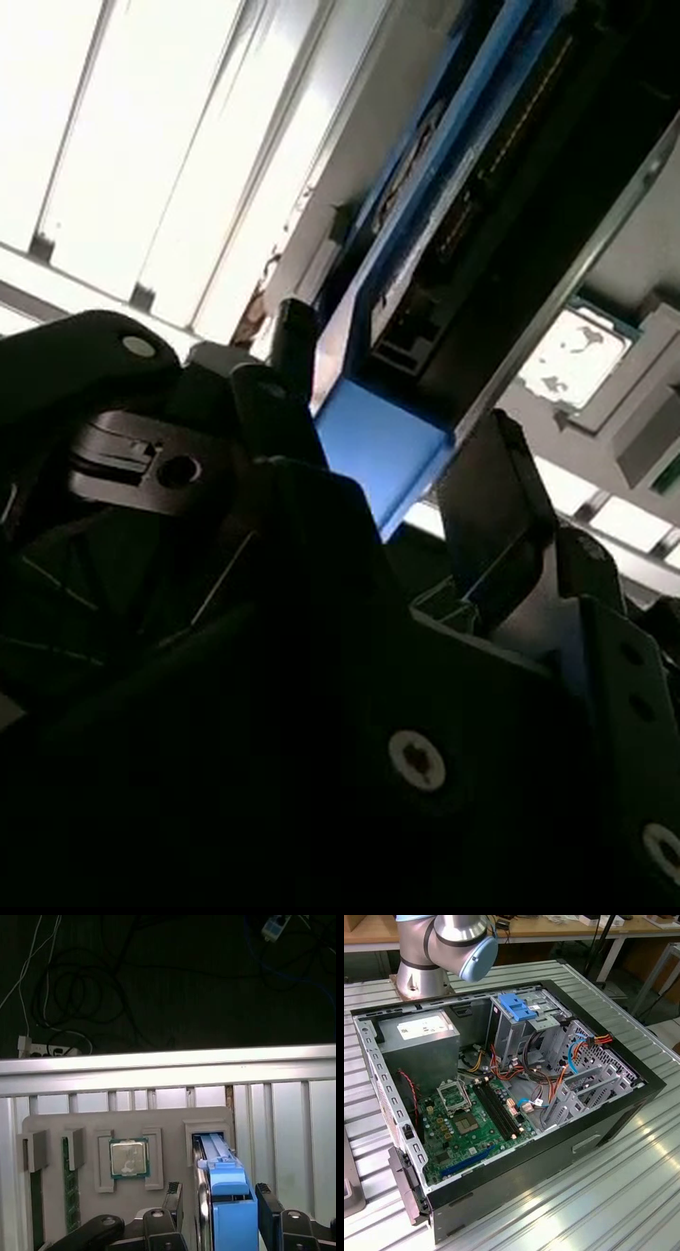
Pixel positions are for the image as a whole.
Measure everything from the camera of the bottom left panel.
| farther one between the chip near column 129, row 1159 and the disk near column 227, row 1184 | chip |
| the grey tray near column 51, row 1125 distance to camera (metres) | 0.270 |
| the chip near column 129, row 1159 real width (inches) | 1.5 |
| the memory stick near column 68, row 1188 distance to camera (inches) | 9.8 |
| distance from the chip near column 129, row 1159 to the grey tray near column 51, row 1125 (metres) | 0.084 |
